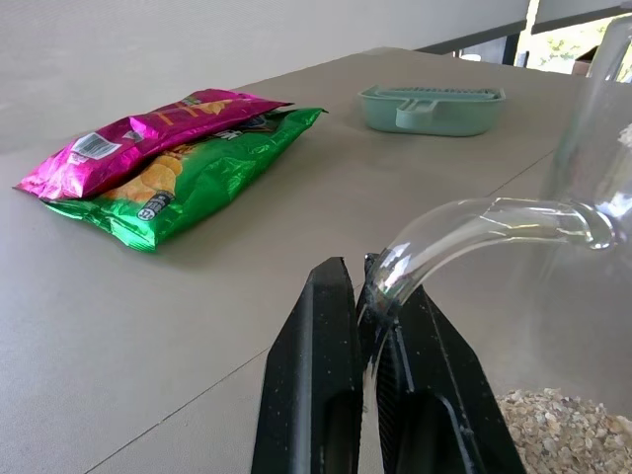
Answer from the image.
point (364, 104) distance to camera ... 37.6 cm.
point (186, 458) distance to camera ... 13.2 cm.
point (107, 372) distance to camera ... 16.5 cm.
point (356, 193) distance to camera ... 27.1 cm.
